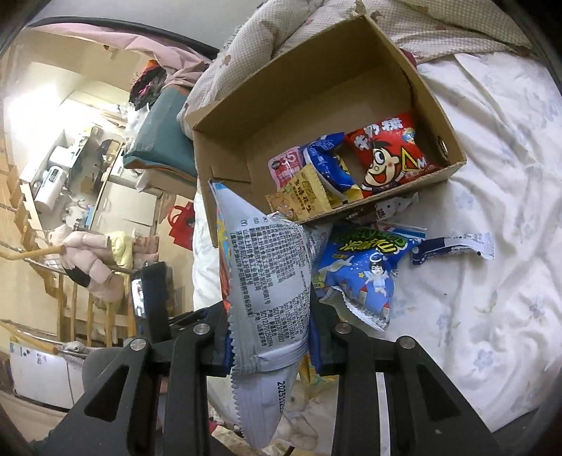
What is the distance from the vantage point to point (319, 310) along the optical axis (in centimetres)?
9.4

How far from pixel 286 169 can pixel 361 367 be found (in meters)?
0.282

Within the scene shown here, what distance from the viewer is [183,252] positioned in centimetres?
164.9

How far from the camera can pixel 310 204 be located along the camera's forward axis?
244 mm

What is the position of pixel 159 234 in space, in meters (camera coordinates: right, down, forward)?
(-1.317, 0.017, 2.278)

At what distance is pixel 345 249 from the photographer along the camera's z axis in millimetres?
204

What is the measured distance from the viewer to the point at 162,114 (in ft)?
1.973

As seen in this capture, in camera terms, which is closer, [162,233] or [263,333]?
[263,333]

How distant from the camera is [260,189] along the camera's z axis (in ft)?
1.107

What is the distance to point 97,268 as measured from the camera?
3.401 feet

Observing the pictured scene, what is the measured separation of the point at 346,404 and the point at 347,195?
20.8 cm

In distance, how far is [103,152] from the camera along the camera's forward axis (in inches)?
85.05

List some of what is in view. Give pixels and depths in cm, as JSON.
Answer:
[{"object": "grey-backed snack bag", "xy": [267, 288], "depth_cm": 8.2}, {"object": "small dark wrapper", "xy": [453, 246], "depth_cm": 14.4}, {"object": "yellow pack", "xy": [306, 196], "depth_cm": 24.8}, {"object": "blue starry bag", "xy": [362, 270], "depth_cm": 16.7}, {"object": "red cartoon-face bag", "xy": [386, 158], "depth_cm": 17.6}, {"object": "blue pack", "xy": [328, 165], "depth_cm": 22.1}]

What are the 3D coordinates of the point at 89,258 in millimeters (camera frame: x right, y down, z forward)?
(-1165, 159, 1003)

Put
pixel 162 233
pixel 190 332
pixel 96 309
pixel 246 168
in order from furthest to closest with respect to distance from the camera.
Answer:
pixel 162 233 → pixel 96 309 → pixel 246 168 → pixel 190 332

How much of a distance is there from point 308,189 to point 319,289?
0.367 ft

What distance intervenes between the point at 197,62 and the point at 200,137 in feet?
3.032

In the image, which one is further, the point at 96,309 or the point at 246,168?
the point at 96,309
